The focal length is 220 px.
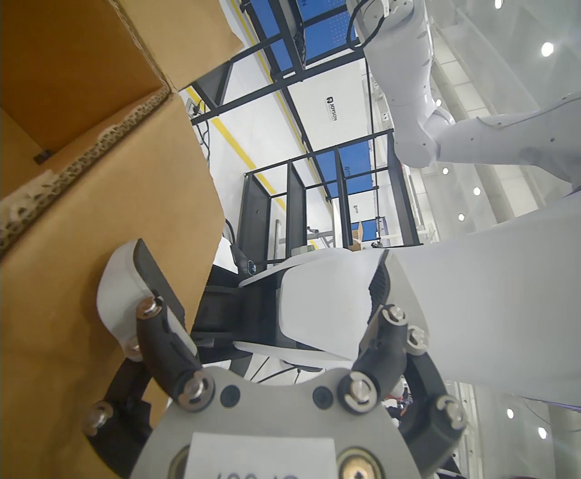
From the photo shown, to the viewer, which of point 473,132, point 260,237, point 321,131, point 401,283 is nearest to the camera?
point 401,283

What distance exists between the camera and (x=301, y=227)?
1.608 metres

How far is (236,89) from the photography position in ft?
6.295

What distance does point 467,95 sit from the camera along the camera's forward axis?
153.23 inches

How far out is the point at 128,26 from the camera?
11.0cm

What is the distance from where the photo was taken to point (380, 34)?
34.5 cm

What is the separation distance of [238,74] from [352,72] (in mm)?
1538

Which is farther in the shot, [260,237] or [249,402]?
[260,237]

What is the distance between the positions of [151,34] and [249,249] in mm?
1462

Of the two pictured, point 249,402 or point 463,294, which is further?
point 463,294

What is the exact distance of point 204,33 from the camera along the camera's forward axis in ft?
0.562

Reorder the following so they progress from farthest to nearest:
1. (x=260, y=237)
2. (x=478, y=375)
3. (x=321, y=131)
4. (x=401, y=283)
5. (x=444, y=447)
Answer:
(x=321, y=131)
(x=260, y=237)
(x=478, y=375)
(x=401, y=283)
(x=444, y=447)

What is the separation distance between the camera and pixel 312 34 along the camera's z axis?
7.383ft

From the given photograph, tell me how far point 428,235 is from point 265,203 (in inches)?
134.66

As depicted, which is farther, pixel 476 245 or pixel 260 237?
pixel 260 237

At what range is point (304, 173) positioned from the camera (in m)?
3.626

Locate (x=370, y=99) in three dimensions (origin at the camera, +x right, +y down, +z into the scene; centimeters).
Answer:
(127.0, -198.1, 290.6)

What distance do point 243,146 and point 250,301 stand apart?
5.025 ft

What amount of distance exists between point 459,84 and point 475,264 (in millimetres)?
5918

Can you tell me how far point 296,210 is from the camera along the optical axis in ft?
5.152

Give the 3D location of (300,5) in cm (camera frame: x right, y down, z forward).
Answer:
(22.2, -235.3, 198.9)

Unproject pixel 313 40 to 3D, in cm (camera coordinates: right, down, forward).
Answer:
(39.8, -227.1, 231.5)

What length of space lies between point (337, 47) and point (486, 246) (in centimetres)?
307.8
